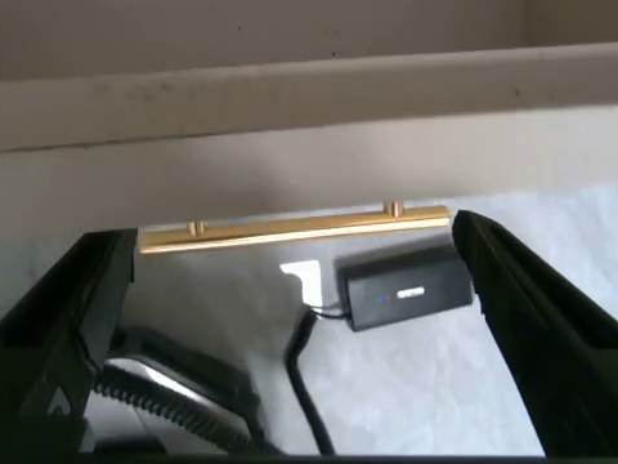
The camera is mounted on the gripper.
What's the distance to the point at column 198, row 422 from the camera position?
Approx. 42.8 centimetres.
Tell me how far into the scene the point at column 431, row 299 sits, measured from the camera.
Approx. 69.9 centimetres.
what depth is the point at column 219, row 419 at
Approx. 44.4 centimetres.
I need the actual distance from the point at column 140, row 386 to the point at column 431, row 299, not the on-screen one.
Approx. 46.9 centimetres.
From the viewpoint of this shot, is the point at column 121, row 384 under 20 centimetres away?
No.
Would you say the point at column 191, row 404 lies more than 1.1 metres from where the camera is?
No.
